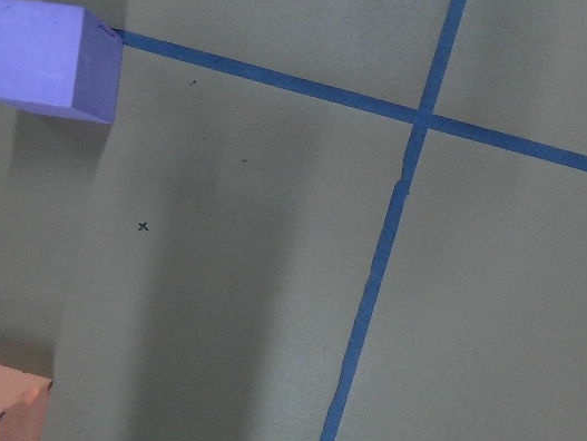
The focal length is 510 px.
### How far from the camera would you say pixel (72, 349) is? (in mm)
370 mm

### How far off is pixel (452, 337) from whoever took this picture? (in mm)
357 mm

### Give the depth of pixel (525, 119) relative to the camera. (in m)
0.349 m

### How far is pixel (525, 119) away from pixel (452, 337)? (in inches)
6.2 in

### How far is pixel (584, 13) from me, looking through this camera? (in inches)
13.6 in

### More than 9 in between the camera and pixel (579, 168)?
yes

